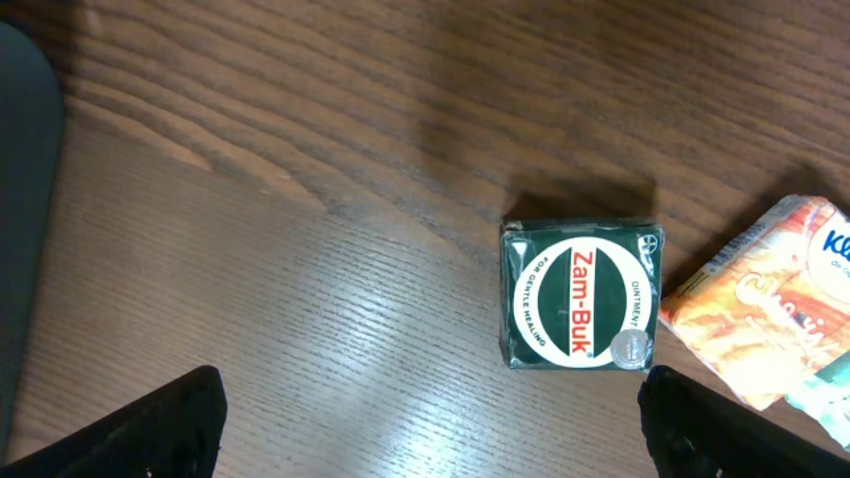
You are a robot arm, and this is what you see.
**Question:** Someone who gets it wrong says the orange packet near [757, 314] is on which side of the gripper in the camera view, right or left?
**Answer:** left

**Question:** If a spotlight crossed the photo starting at the left edge, would it light the orange packet near [757, 314] before or after lighting the centre?
**Answer:** after

